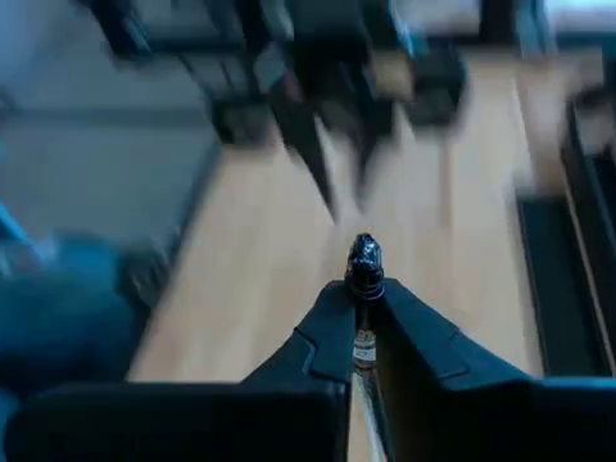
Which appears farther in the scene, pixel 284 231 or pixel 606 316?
pixel 284 231

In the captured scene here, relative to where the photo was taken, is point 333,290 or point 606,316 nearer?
point 333,290

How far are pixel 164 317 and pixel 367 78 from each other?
11.80 inches

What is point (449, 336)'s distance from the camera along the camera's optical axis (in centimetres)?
7.1

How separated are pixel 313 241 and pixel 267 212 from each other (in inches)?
2.85

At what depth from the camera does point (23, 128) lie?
6.880 ft

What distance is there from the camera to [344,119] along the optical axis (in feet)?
0.915

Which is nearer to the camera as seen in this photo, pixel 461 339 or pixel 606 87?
pixel 461 339

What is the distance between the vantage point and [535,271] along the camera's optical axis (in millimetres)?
390

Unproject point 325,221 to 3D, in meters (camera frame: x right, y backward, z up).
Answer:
(0.021, -0.471, 0.011)

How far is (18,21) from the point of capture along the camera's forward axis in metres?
2.709

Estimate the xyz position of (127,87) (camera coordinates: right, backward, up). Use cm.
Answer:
(-91.4, -216.9, 72.9)

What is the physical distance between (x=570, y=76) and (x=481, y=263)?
331 mm

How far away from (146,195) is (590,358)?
1655mm

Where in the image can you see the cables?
(365,262)

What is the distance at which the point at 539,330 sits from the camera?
35.7 cm

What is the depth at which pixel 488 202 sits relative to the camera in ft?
1.464

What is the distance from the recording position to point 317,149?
0.899 ft
